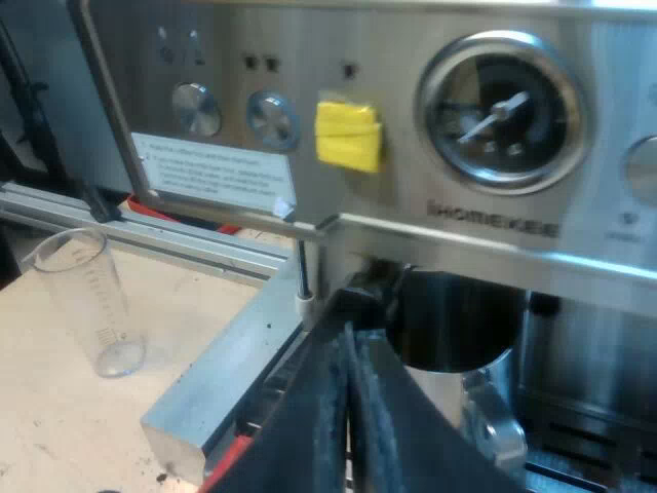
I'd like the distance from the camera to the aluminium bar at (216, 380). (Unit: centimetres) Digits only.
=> 42.2
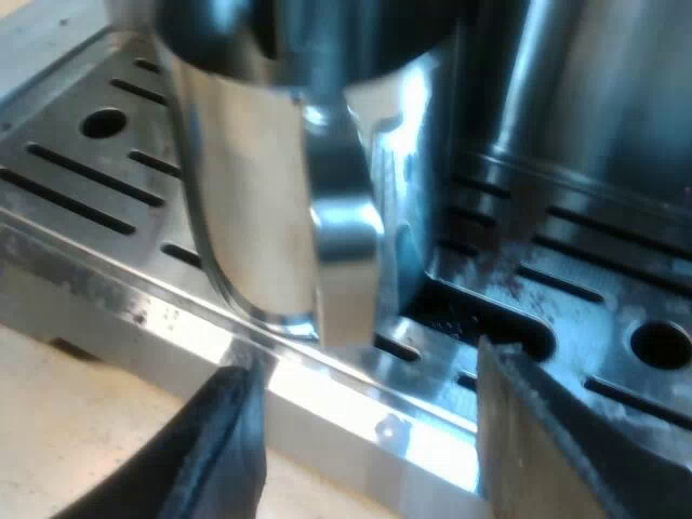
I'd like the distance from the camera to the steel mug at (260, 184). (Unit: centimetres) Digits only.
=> 15.6
